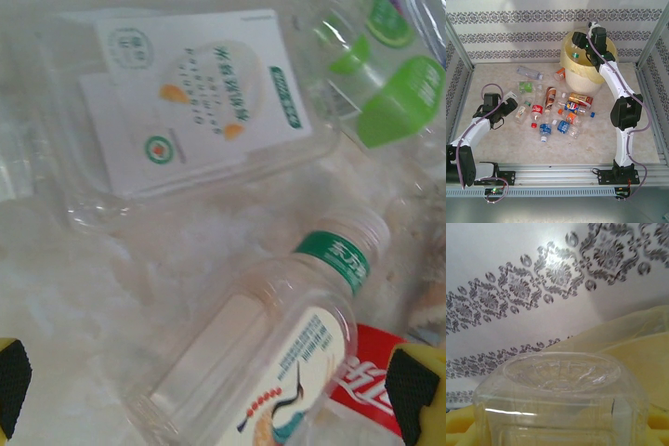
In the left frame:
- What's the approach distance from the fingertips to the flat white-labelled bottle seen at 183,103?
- around 0.080 m
